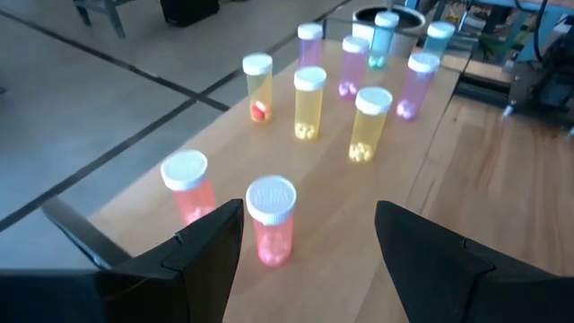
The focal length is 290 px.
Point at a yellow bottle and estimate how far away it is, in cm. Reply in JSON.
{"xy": [373, 101], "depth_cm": 21.7}
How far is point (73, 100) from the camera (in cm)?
207.8
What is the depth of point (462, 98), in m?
0.59
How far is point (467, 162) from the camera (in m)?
0.46
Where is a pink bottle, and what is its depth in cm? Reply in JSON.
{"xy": [272, 193], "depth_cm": 15.3}
